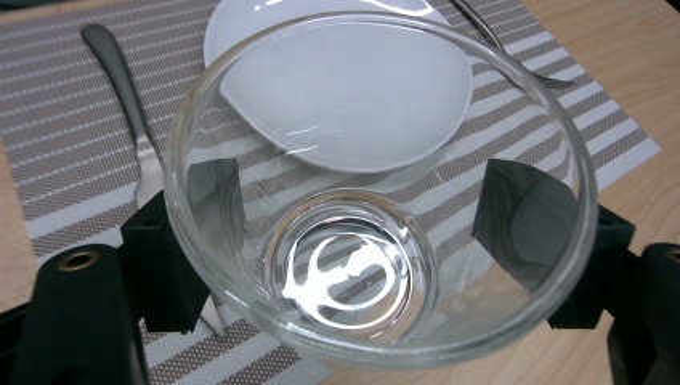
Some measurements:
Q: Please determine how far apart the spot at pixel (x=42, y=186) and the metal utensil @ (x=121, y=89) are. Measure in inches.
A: Straight line: 3.0 in.
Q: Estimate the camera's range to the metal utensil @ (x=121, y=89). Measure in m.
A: 0.228 m.
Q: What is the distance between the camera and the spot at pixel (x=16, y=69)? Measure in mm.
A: About 229 mm.
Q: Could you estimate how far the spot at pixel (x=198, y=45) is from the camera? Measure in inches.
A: Around 10.3 in.
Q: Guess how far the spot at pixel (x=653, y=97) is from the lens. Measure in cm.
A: 33.0 cm or so.
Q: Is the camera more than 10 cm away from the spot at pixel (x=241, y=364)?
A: Yes.
